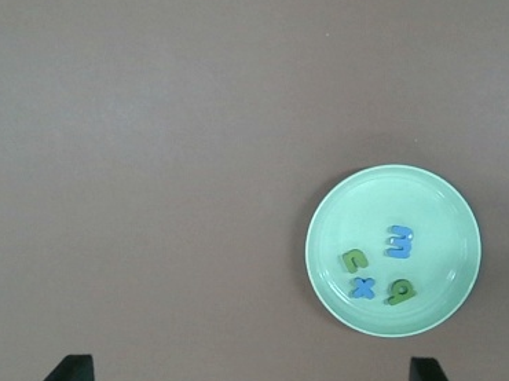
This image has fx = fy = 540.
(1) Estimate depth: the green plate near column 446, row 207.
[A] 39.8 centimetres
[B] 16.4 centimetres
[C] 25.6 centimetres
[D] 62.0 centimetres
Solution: [D] 62.0 centimetres
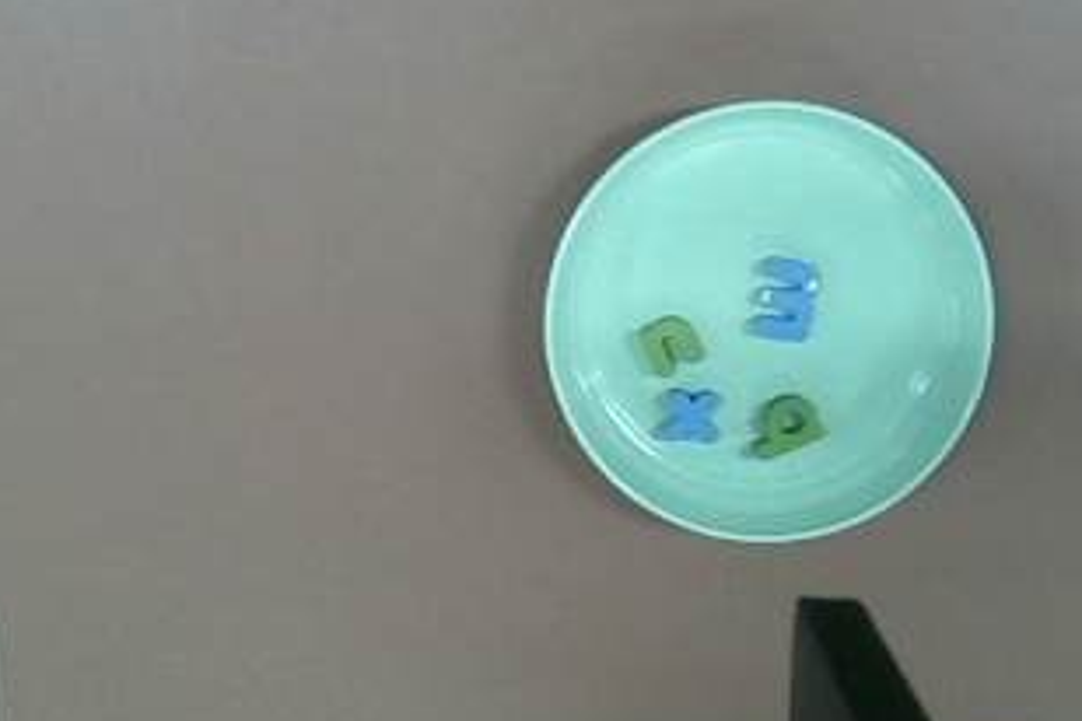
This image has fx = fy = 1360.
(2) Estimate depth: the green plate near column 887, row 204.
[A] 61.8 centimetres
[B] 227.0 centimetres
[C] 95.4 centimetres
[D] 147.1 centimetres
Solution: [A] 61.8 centimetres
